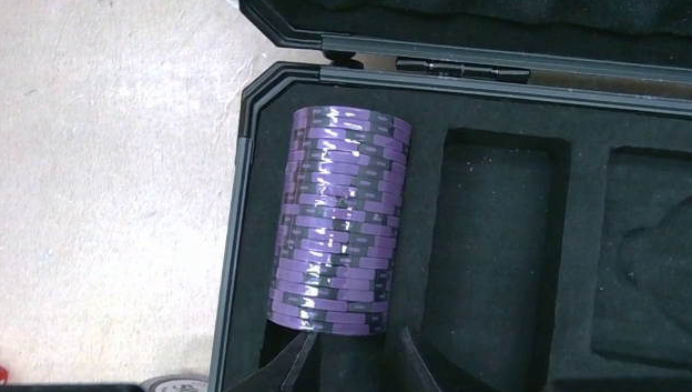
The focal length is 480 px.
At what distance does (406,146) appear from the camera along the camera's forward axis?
0.510 ft

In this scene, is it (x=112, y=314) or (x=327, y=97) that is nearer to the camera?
(x=327, y=97)

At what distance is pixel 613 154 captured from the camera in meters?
0.157

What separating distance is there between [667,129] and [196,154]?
185 mm

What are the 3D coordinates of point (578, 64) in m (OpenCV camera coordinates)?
(0.073, -0.041, 0.148)

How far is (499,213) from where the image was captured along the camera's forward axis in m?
0.172

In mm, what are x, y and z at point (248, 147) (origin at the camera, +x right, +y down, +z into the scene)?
(-33, -16, 165)

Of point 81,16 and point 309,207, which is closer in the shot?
point 309,207

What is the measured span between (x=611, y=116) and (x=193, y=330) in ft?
0.617

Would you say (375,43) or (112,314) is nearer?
(375,43)

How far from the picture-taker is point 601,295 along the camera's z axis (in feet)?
0.507

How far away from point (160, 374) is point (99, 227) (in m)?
0.074

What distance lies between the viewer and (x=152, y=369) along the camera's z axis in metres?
0.219

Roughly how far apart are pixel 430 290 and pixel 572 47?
0.309 ft

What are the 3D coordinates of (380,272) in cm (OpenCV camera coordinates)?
(1.1, 2.4, 14.9)

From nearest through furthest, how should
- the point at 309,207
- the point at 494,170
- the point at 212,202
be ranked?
the point at 309,207 < the point at 494,170 < the point at 212,202

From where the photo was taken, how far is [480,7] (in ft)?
0.519

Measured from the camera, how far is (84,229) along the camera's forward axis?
228 mm

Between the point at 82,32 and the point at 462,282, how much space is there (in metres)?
0.209

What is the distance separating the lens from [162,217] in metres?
0.223

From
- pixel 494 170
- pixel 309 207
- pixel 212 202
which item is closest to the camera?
pixel 309 207

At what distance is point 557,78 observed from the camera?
0.153 metres

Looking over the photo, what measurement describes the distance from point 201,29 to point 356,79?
0.103 meters
